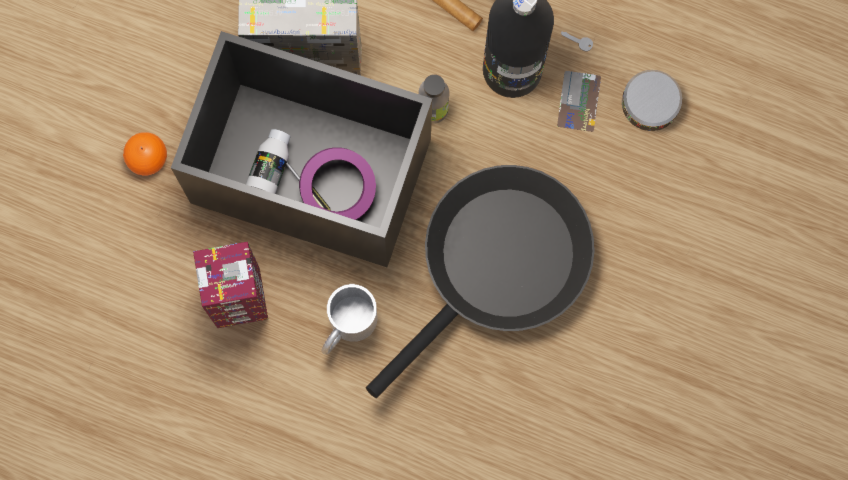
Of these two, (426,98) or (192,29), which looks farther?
(192,29)

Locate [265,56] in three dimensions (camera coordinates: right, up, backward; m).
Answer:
(-0.215, 0.249, -2.498)

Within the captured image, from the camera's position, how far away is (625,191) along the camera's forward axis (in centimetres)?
267.1

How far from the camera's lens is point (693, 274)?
8.685 feet

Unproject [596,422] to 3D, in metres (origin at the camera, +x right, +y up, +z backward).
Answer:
(0.244, -0.258, -2.605)

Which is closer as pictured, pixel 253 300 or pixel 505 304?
pixel 253 300

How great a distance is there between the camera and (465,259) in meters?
2.646

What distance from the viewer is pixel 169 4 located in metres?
2.722

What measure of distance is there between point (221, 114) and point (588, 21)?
558 millimetres

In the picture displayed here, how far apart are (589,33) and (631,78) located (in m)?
0.101

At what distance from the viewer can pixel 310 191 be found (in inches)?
102.83

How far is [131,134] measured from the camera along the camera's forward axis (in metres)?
2.684

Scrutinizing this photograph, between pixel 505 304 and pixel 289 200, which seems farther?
pixel 505 304

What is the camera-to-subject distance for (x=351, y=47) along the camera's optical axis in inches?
100.04

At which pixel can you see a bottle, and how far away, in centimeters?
(437, 96), 257.4 centimeters

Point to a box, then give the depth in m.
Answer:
[306,29], 2.488 m

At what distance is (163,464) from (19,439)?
20.7cm

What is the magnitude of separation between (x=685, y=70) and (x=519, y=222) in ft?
1.103

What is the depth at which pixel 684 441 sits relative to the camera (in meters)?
2.601
